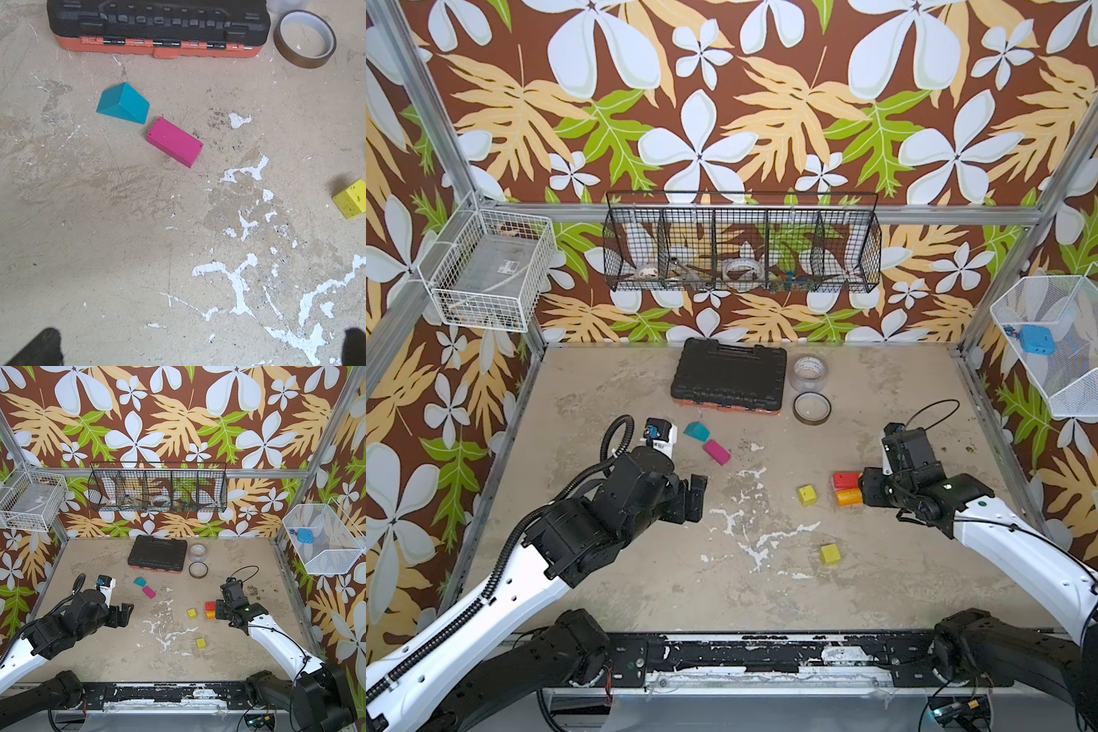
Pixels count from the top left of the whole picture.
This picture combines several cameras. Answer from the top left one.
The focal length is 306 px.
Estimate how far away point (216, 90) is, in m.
0.40
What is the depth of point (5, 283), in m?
0.28
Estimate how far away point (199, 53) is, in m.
0.40
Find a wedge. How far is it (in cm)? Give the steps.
Pixel: (123, 102)
Endpoints: (101, 95), (149, 107)
Apparent size = √((149 - 101)² + (107 - 95)²) = 49 px
Physical size ≈ 5.6 cm
Depth = focal length · physical size / apparent size = 306 · 5.6 / 49 = 35.0 cm
